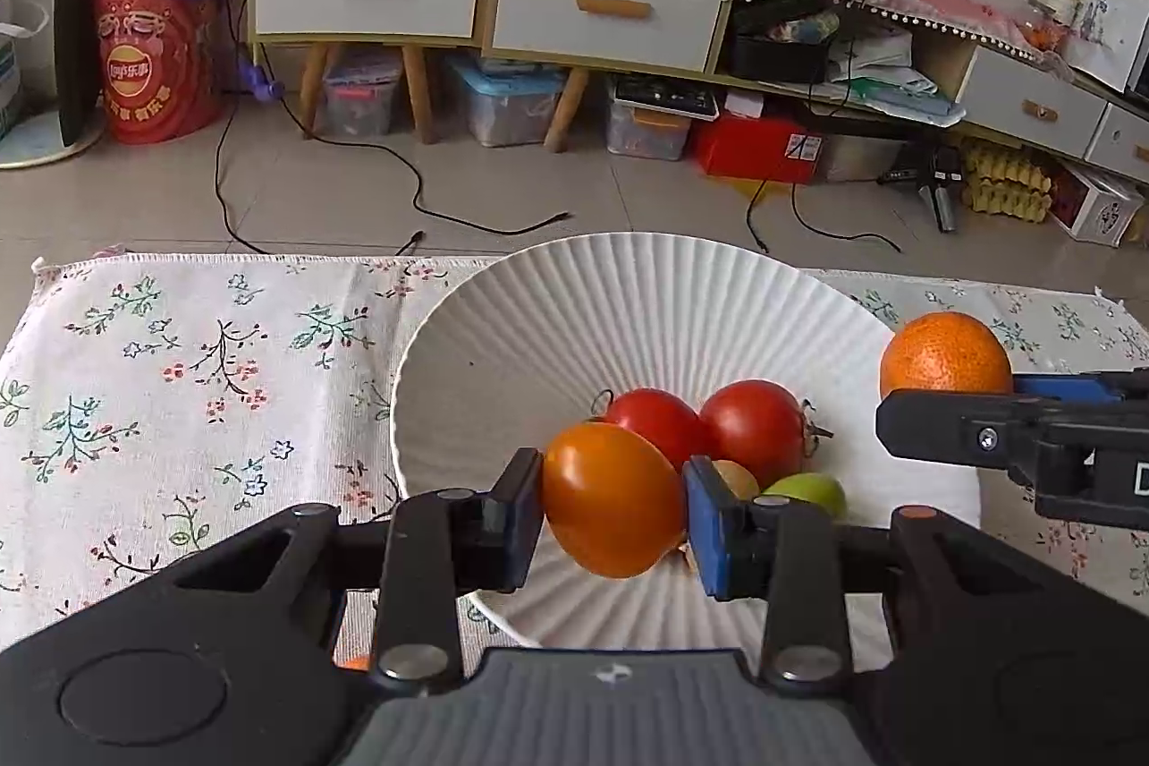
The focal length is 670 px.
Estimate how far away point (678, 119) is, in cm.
113.0
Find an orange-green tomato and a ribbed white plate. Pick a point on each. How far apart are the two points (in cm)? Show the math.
Orange-green tomato: at (614, 504), depth ≈ 13.9 cm
Ribbed white plate: at (515, 353), depth ≈ 24.6 cm
Gap in the image plane ≈ 4.5 cm
Depth gap = 24.6 - 13.9 = 10.7 cm
Total distance = sqrt(gap in the image plane^2 + depth gap^2) = sqrt(4.5^2 + 10.7^2) = 11.6 cm
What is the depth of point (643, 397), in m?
0.225
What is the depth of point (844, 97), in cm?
110.5
